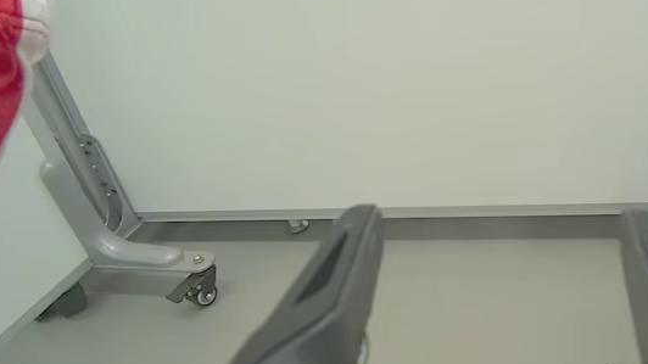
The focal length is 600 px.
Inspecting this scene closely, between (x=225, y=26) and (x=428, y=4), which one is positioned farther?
(x=225, y=26)

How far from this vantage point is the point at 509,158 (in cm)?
83.2

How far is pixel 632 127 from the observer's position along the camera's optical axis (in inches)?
28.98

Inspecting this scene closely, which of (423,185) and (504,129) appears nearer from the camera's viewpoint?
(504,129)

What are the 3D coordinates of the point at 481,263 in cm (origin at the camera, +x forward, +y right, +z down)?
(89.8, 23.9, 12.7)

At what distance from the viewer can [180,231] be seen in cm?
120.2

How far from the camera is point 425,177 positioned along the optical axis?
90.3 centimetres

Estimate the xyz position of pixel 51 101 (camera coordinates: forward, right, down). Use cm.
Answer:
(103.7, -40.5, -12.3)

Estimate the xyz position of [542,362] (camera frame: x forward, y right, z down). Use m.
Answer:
(0.704, 0.266, 0.225)

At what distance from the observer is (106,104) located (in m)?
1.056

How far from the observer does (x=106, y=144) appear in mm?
1104

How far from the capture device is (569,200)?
0.828 m

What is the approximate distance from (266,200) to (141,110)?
0.236m

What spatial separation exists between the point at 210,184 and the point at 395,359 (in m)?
0.454

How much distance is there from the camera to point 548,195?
0.839 meters

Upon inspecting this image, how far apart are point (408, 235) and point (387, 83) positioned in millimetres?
292

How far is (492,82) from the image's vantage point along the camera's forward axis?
0.782 m

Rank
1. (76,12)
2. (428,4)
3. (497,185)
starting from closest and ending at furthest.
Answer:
(428,4) → (497,185) → (76,12)

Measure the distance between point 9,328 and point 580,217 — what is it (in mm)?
850

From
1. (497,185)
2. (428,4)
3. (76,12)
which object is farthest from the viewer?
(76,12)

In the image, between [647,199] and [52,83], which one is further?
[52,83]

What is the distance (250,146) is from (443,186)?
0.312m

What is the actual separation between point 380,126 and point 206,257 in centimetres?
34.1
